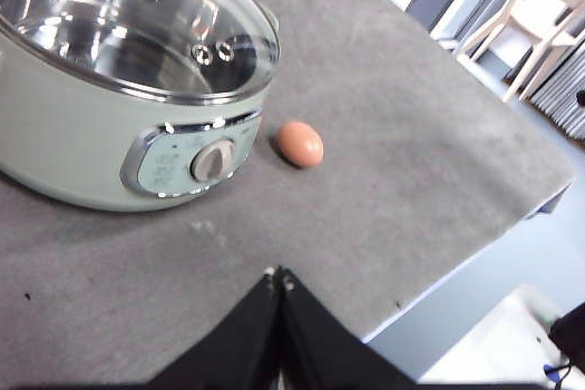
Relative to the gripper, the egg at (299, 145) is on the right.
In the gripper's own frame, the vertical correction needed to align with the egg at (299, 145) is 8cm down.
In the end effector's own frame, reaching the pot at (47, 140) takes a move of 16cm to the left, 2cm down and 22cm forward.
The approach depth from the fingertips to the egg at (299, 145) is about 41cm.
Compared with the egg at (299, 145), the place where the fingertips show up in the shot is lower.
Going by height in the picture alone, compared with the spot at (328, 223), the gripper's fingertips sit lower.
